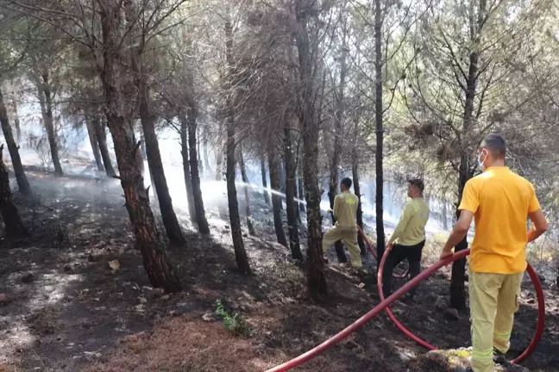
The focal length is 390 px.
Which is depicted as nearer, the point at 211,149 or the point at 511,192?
the point at 511,192

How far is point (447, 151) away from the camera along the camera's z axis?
6.92 meters

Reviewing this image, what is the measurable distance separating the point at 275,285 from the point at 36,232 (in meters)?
6.48

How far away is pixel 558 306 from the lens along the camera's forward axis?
8.76 metres

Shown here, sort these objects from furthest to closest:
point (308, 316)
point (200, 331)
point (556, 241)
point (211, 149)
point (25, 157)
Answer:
point (25, 157), point (556, 241), point (211, 149), point (308, 316), point (200, 331)

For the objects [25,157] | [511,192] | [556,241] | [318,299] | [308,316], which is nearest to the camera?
[511,192]

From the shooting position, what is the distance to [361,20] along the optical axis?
24.4 ft

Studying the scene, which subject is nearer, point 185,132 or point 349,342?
point 349,342

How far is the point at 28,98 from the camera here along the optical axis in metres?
15.3

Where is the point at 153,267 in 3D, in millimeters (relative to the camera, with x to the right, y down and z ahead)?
(-1921, 1248, 5949)

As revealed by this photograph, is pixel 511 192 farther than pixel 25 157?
No

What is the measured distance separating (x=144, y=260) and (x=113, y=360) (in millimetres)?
2219

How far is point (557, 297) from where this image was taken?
9453 millimetres

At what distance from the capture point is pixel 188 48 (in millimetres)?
8336

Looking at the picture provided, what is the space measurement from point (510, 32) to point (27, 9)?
7503 mm

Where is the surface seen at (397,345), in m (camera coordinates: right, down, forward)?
(1.61, 2.19, 5.31)

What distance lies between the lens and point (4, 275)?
22.5 feet

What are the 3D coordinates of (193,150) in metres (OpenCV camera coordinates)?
(-2.60, -1.08, 11.78)

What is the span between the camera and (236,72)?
7.02 m

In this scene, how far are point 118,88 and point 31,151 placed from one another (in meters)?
29.7

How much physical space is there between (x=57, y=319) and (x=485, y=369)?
4.90m

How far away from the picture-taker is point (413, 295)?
26.2 ft

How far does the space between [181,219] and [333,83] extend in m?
10.1
